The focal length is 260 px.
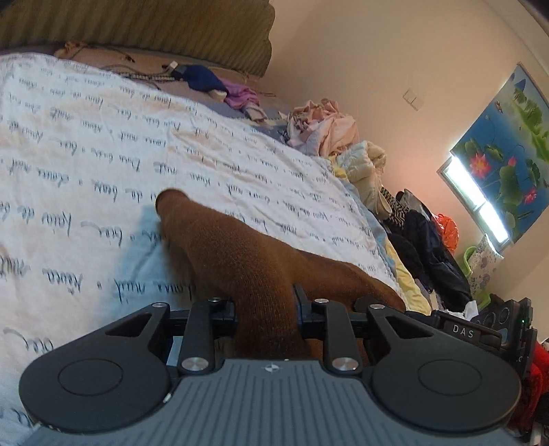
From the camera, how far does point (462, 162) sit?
5.449 feet

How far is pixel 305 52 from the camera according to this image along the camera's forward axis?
1.796 m

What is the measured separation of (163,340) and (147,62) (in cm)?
109.9

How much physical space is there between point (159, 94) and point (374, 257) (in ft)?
2.016

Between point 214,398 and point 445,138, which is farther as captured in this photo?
point 445,138

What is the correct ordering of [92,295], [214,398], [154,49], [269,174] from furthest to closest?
[154,49]
[269,174]
[92,295]
[214,398]

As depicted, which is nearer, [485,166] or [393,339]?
[393,339]

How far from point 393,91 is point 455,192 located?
40.03 inches

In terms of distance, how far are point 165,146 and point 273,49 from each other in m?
2.019

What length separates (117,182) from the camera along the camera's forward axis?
0.283 meters

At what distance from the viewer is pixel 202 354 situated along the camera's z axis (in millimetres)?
64

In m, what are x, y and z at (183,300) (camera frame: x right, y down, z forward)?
(-0.088, 0.071, 0.243)

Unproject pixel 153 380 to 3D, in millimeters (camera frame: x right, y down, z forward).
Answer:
(-29, 38, 51)

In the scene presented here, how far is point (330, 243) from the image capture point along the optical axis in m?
0.497

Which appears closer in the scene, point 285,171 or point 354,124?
point 285,171

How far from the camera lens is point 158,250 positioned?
0.860ft

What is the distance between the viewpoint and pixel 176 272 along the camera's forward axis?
10.22 inches

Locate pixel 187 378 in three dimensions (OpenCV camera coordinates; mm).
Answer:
(-21, 38, 54)

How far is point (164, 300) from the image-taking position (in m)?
0.230

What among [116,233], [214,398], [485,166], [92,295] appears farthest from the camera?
[485,166]

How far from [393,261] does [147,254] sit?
57.4 centimetres

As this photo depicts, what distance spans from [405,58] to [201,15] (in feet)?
5.236

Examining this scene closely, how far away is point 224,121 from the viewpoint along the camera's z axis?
22.05 inches
